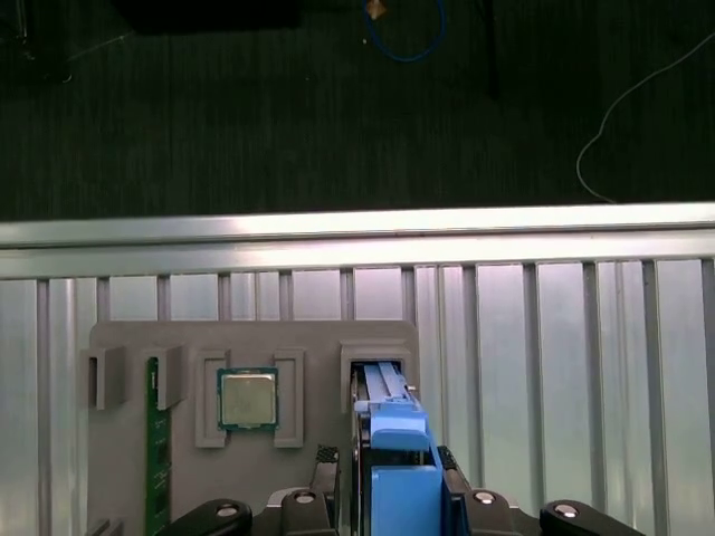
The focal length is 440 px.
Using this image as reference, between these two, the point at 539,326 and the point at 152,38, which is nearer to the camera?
the point at 539,326

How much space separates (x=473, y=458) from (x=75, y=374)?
0.855 ft

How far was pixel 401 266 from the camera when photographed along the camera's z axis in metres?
0.287

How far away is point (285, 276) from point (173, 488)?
0.149m

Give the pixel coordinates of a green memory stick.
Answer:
(156, 446)

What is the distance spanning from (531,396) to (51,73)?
1328mm

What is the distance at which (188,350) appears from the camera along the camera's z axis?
27.4 centimetres

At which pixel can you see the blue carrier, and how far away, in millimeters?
[394,446], 134 millimeters

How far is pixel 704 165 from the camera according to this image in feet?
3.695

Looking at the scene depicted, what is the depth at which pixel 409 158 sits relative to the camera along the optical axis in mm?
1101

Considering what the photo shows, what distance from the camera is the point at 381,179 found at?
43.21 inches

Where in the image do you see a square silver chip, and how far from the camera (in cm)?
(247, 399), 26.3 cm

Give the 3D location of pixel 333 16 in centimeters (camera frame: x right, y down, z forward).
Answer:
(-6.1, -64.9, 110.7)

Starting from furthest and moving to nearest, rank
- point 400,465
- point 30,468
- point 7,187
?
point 7,187, point 30,468, point 400,465

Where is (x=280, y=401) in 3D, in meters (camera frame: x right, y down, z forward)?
(-0.046, 0.078, 0.267)

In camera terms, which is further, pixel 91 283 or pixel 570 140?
pixel 570 140

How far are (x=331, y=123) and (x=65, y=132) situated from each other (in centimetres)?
66.4

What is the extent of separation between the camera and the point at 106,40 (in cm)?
109.5

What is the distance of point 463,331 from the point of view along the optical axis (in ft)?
0.936

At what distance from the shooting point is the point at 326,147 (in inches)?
43.14
